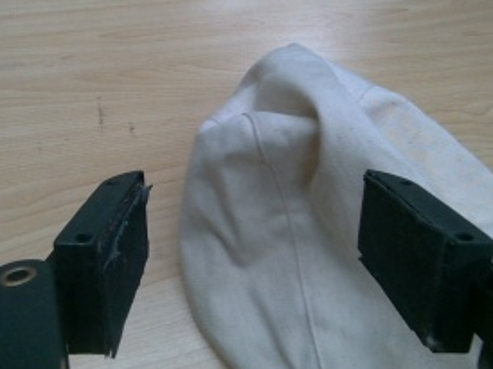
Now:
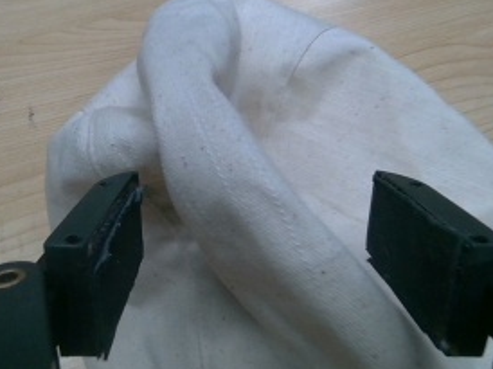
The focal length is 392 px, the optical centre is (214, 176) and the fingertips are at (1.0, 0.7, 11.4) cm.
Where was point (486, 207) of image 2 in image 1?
[492, 219]
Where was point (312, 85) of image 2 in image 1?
[364, 124]
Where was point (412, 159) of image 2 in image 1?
[437, 182]
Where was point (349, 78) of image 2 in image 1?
[390, 121]
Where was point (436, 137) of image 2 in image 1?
[454, 167]
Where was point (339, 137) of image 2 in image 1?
[383, 162]
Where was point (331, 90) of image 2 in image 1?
[377, 129]
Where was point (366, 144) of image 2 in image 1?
[402, 169]
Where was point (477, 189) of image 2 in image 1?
[485, 206]
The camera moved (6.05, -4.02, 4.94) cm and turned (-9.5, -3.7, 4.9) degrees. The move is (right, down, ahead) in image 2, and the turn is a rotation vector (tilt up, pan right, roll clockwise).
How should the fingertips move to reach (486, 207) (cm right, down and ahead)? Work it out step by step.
Match in image 1: (492, 219)
Lens distortion: small
Corrected for the turn = (492, 219) rotated by (9.5, 3.7, -4.9) degrees = (532, 128)
Disparity in y = 128 − 207 = -79 px
Pixels from centre = 128 − 176 = -48 px
Depth = (focal length × move down − pixels from centre × move ahead) ÷ disparity = (392 × (-4.02) − (-48) × 4.94) ÷ (-79) = (-1575.84 − (-237.12)) ÷ (-79) = -1338.72 ÷ (-79) = 16.9 cm
Right of the camera = (x − centre x) × depth ÷ focal length = (486 − 214) × 16.9 ÷ 392 = 11.7 cm
Down from the camera = (y − centre y) × depth ÷ focal length = (207 − 176) × 16.9 ÷ 392 = 1.3 cm
From the fingertips = (right, down, depth) − fingertips = (11.7, 1.3, 16.9) − (1.0, 0.7, 11.4) = (10.7, 0.6, 5.5) cm
Between the fingers? no
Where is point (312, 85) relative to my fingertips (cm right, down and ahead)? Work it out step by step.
Match in image 1: (364, 124)
Lens distortion: small
Corrected for the turn = (364, 124) rotated by (9.5, 3.7, -4.9) degrees = (392, 38)
Disparity in x = 392 − 312 = 80 px
Pixels from centre = 392 − 214 = 178 px
Depth = (focal length × move right − pixels from centre × move ahead) ÷ disparity = (392 × 6.05 − 178 × 4.94) ÷ 80 = (2371.6 − 879.32) ÷ 80 = 1492.28 ÷ 80 = 18.7 cm
Right of the camera = (x − centre x) × depth ÷ focal length = (312 − 214) × 18.7 ÷ 392 = 4.7 cm
Down from the camera = (y − centre y) × depth ÷ focal length = (85 − 176) × 18.7 ÷ 392 = -4.3 cm
From the fingertips = (right, down, depth) − fingertips = (4.7, -4.3, 18.7) − (1.0, 0.7, 11.4) = (3.7, -5.0, 7.3) cm
Between the fingers? no
